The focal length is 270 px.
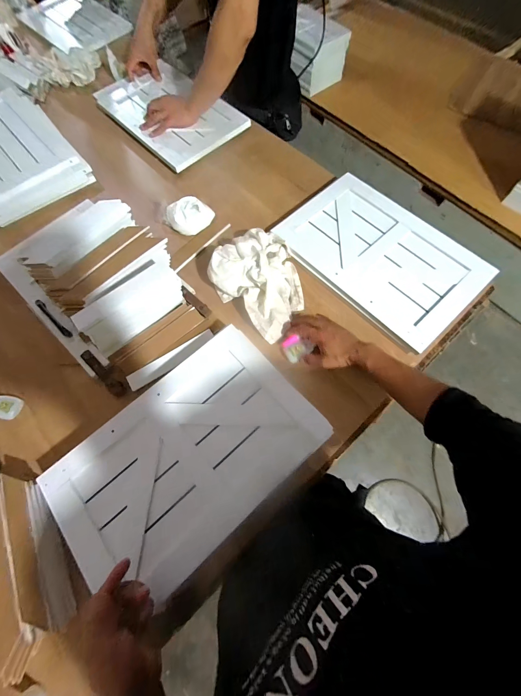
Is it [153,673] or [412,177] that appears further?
[412,177]

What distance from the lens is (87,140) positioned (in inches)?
30.91

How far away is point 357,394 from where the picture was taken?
1.627 feet

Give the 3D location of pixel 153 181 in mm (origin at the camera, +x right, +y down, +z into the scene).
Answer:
(-292, -455, 728)

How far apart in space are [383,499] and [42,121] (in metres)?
1.835

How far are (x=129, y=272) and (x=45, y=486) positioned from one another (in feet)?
1.318

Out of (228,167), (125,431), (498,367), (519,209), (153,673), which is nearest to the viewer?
(153,673)

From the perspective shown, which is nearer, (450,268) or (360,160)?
(450,268)

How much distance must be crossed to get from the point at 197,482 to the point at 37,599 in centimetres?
25.6

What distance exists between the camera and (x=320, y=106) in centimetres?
167.8

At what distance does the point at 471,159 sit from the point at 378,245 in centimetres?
144.4

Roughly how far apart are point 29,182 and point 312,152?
5.430 ft

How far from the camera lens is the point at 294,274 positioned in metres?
0.609

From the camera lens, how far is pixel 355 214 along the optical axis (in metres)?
0.639

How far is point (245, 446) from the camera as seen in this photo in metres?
0.455

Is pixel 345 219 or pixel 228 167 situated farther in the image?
pixel 228 167

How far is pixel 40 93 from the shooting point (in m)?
0.858

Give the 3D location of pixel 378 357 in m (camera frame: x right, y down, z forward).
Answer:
(0.191, 0.016, 0.429)

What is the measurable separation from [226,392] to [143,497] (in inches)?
8.21

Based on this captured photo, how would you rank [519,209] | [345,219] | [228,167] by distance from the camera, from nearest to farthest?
[345,219] < [228,167] < [519,209]

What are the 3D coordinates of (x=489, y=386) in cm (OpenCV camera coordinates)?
(135.2, 22.9, 156.9)

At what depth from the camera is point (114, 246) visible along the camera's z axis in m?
0.572

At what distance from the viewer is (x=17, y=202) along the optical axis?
669 mm
